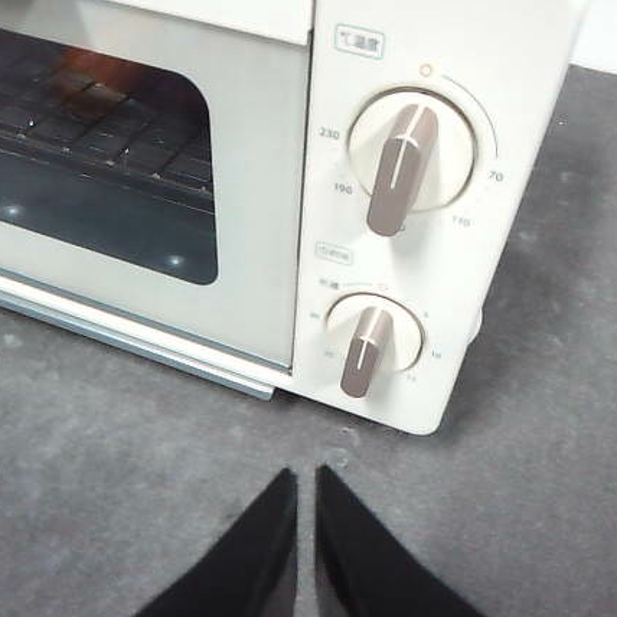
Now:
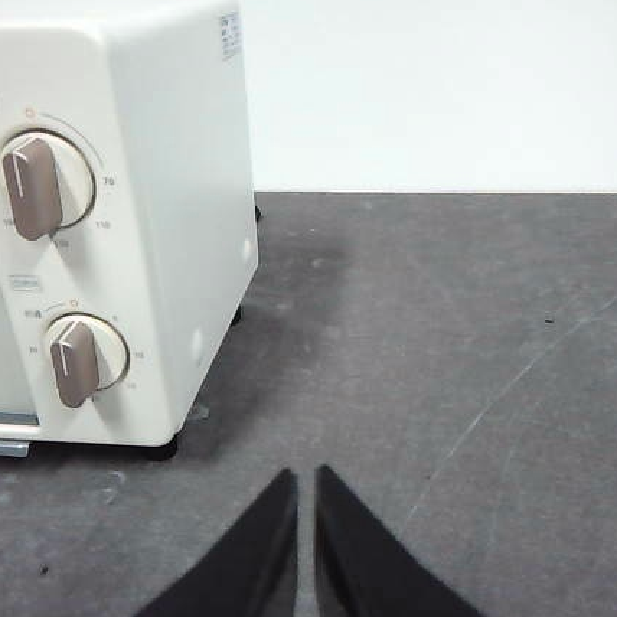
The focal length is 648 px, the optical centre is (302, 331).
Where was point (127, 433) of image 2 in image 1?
[387, 413]
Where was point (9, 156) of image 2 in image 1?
[398, 139]
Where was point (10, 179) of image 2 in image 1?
[387, 166]
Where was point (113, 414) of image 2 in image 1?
[378, 393]
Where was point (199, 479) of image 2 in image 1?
[438, 463]
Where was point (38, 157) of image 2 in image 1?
[425, 138]
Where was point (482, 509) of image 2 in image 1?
out of view
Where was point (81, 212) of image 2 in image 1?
[440, 201]
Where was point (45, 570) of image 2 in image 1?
hidden
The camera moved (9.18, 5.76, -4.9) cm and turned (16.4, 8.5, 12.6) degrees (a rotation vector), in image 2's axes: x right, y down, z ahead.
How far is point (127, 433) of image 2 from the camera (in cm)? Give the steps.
Match in image 1: (387, 413)
Lens distortion: small
With the camera's turn undone = (387, 413) rotated by (-16.4, -8.5, -12.6) degrees = (332, 599)
Shift in x = 332 - 127 = 205 px
Pixels from centre = 332 - 302 = 30 px
Depth = (focal length * move right - pixels from centre * move ahead) / shift = (648 * 9.18 - 30 * (-4.9)) / 205 = (5948.64 - (-147)) / 205 = 6095.64 / 205 = 29.7 cm
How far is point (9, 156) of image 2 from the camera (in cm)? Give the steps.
Match in image 1: (398, 139)
Lens distortion: small
With the camera's turn undone = (398, 139) rotated by (-16.4, -8.5, -12.6) degrees = (277, 324)
Shift in x = 277 - 9 = 268 px
Pixels from centre = 277 - 302 = -25 px
Depth = (focal length * move right - pixels from centre * move ahead) / shift = (648 * 9.18 - (-25) * (-4.9)) / 268 = (5948.64 - 122.5) / 268 = 5826.14 / 268 = 21.7 cm
